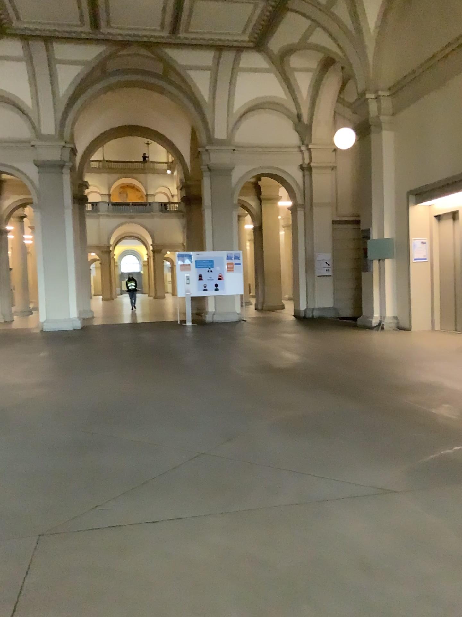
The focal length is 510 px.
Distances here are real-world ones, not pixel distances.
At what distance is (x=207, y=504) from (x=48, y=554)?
72 centimetres

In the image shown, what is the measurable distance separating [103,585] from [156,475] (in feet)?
3.29

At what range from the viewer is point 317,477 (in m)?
2.65

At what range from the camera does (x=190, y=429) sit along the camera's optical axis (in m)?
3.59

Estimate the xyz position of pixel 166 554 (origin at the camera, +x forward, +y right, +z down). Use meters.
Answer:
(1.93, -0.24, 0.95)

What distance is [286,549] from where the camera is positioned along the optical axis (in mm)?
1941

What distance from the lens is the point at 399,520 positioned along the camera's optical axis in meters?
2.14

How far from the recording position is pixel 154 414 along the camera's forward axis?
4.00 metres

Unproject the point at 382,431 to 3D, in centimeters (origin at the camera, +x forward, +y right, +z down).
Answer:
(340, 101, 86)

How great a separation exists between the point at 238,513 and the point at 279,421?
150 cm

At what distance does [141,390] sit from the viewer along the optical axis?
15.8ft

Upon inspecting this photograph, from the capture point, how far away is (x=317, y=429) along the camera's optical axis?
11.5ft

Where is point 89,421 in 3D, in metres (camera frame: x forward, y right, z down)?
(3.85, -1.06, 0.90)

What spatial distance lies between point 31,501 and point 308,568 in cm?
139

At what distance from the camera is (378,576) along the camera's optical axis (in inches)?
69.2

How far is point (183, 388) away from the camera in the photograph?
487 centimetres
